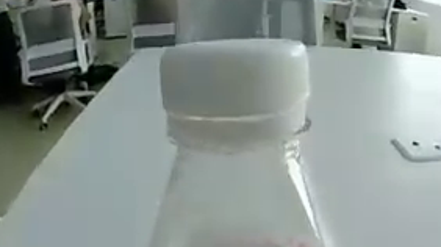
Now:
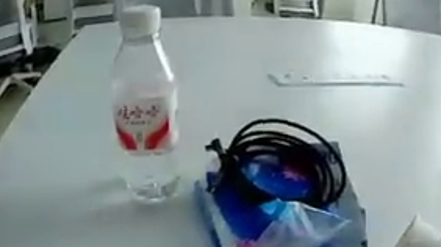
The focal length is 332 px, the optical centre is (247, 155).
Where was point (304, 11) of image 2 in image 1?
[376, 40]
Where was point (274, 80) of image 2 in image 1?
[401, 150]
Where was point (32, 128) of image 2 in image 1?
[42, 214]
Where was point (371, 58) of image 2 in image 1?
out of view
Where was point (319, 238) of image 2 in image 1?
out of view
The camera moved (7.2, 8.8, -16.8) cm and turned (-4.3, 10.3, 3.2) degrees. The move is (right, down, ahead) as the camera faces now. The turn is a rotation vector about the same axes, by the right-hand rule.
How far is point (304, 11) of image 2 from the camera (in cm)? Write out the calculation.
Same point in image 1: (376, 40)
Lens distortion: too large to triangulate
Depth by eye ≈ 321.7 cm
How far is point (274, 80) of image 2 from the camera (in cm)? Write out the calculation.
Same point in image 1: (401, 150)
Lens distortion: too large to triangulate
Depth by eye ≈ 57.9 cm
